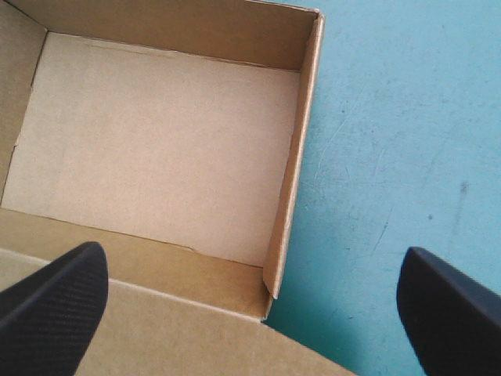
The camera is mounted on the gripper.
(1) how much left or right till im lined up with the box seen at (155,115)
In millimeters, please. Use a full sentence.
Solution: Measured left/right from the fingertips, the box sits 91 millimetres left.
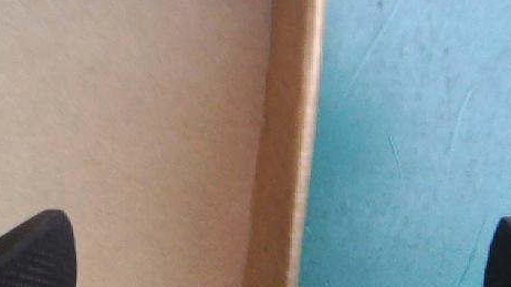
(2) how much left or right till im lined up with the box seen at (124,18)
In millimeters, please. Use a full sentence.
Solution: Measured left/right from the fingertips, the box sits 60 millimetres left.
